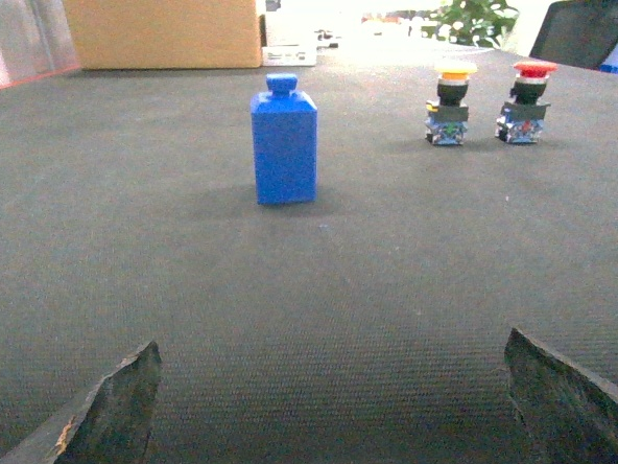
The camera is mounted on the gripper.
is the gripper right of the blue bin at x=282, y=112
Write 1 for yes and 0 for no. 1
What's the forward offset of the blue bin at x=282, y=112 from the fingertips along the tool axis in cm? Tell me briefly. I'd say 22.7 cm.
